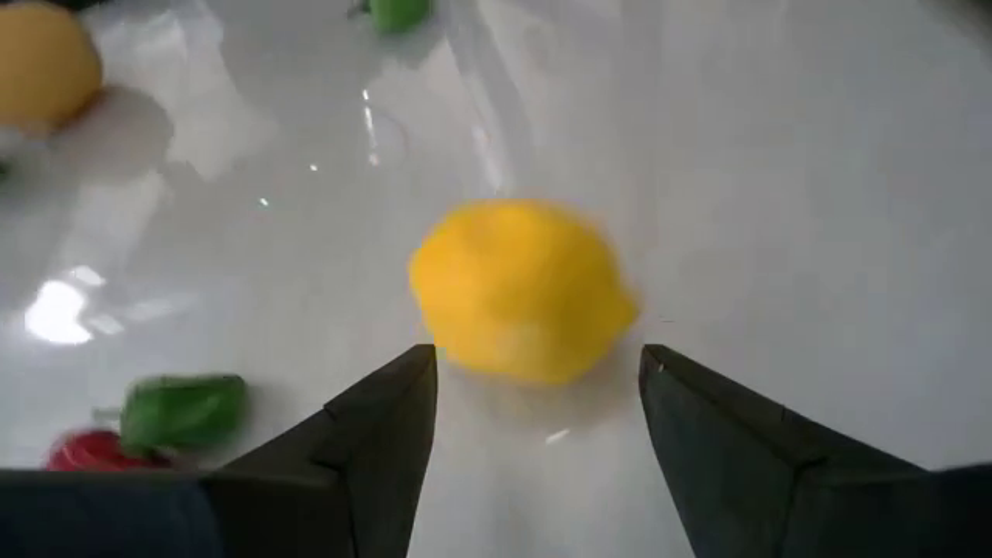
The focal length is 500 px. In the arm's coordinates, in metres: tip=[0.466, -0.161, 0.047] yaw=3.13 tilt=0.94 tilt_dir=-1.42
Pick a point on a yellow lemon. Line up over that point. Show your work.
Yellow lemon: pixel (523, 290)
Where the gripper would land: (570, 437)
Offset right in the image: about -0.005 m
Offset up in the image: about 0.023 m
Image right, in the arm's axes = (cos(yaw), sin(yaw)) = (cos(3.13), sin(3.13)) = (-1.000, 0.012)
Image up, in the arm's axes = (-sin(yaw), cos(yaw)) = (-0.012, -1.000)
Move = offset right * image right + offset up * image up = -0.005 * (-1.000, 0.012) + 0.023 * (-0.012, -1.000) = (0.005, -0.023) m
Target = tip + move = (0.466, -0.161) + (0.005, -0.023) = (0.471, -0.184) m
Length of the move = sqrt(0.005^2 + (-0.023)^2) = 0.024 m
Lined up before moving (within 0.02 m)? 0.024 >= 0.02, so no
